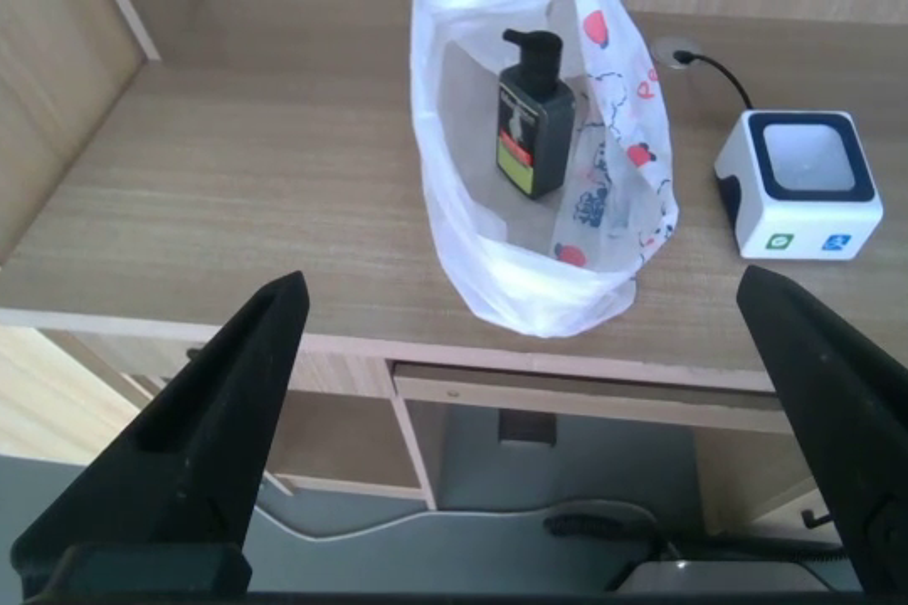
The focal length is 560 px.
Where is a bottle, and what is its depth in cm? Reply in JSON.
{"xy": [538, 99], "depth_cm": 40.9}
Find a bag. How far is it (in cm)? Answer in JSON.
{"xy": [542, 259], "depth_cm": 33.8}
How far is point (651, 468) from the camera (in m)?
1.07
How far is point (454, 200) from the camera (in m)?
0.35
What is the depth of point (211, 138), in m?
0.53
